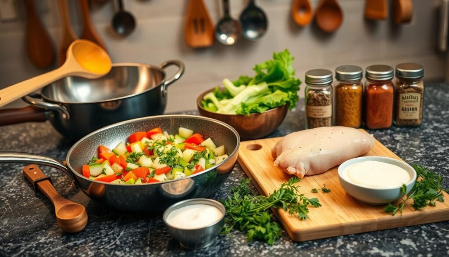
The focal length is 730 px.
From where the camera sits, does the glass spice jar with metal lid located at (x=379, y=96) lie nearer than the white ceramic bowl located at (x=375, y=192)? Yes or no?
no

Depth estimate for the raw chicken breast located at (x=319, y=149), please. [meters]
1.185m

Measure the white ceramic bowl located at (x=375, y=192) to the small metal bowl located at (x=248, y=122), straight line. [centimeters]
34.8cm

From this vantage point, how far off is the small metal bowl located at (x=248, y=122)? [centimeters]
132.9cm

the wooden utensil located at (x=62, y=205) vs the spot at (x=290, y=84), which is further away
the spot at (x=290, y=84)

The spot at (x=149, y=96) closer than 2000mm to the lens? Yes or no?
yes

